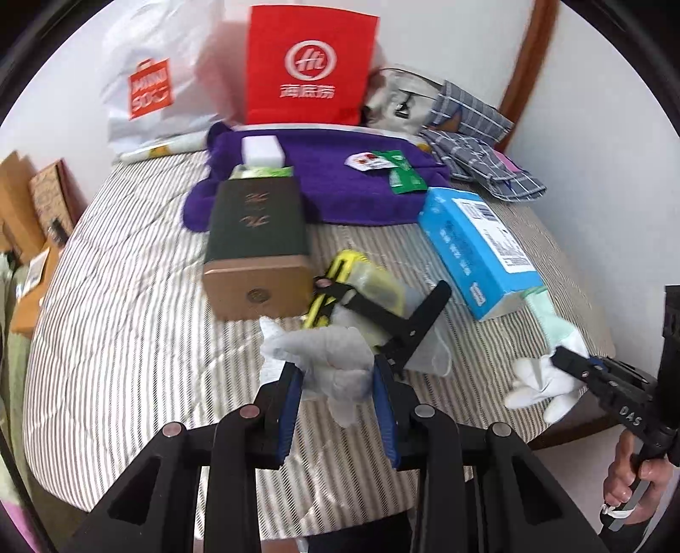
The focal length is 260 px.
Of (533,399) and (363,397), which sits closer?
(363,397)

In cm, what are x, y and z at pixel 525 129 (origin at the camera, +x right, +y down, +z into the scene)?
(56.4, -49.2, 50.2)

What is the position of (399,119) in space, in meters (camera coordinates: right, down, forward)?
(0.132, -0.366, 0.444)

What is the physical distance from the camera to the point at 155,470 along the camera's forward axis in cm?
4.7

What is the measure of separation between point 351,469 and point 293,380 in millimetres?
112

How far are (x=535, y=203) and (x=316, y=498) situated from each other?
2.723ft

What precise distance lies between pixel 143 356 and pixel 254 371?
0.102 metres

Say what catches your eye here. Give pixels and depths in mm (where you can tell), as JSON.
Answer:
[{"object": "red paper bag", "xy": [310, 64]}, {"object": "black bracket", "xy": [423, 316], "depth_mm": 218}, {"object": "crumpled grey-white glove", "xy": [327, 353], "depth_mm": 115}, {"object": "white plastic bag", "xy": [153, 81]}, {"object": "purple towel", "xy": [340, 187]}, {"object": "blue box", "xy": [480, 251], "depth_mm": 225}]

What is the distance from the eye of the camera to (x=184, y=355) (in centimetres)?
18.2

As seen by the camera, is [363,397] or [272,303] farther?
[272,303]

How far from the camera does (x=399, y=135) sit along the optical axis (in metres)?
0.426

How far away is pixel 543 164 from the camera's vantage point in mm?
492

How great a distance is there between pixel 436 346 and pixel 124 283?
0.311 m

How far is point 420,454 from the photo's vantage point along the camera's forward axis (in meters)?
0.062

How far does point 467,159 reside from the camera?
37.2 cm

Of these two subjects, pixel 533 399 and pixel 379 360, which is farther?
pixel 533 399

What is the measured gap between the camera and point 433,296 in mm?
237

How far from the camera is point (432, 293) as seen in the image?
0.239m
